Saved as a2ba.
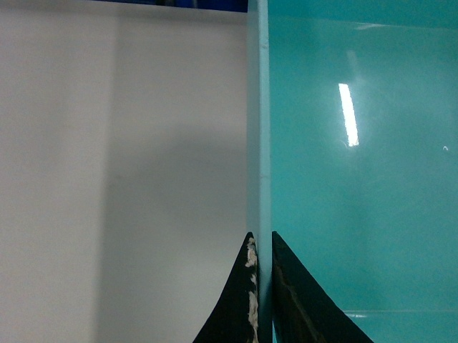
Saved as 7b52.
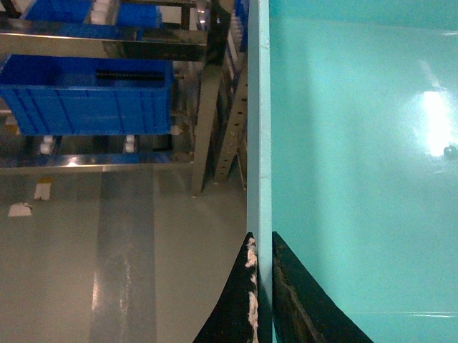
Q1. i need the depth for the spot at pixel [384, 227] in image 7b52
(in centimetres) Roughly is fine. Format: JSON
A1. {"estimate_cm": 19}

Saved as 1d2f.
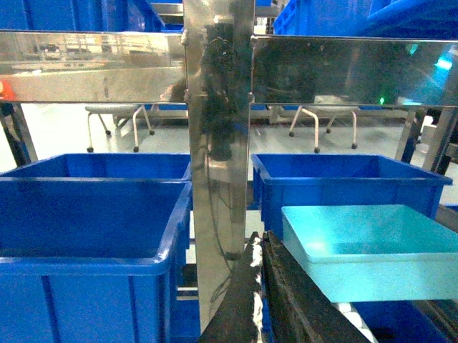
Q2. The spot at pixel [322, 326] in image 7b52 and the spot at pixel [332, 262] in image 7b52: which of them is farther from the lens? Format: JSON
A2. {"estimate": "spot at pixel [332, 262] in image 7b52"}

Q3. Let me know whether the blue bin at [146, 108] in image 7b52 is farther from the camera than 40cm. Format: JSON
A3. {"estimate": true}

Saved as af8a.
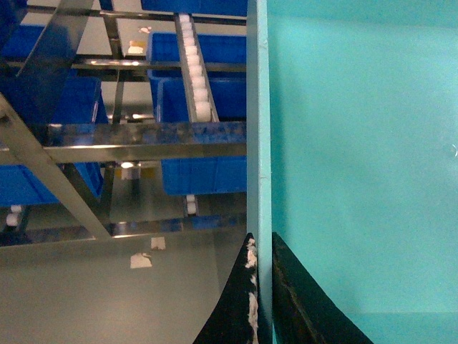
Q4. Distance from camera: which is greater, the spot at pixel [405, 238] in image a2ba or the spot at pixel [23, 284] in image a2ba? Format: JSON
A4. {"estimate": "spot at pixel [23, 284] in image a2ba"}

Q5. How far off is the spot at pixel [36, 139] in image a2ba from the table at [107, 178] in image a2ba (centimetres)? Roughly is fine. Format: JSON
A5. {"estimate_cm": 9}

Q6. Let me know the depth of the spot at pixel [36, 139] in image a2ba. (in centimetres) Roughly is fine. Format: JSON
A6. {"estimate_cm": 31}

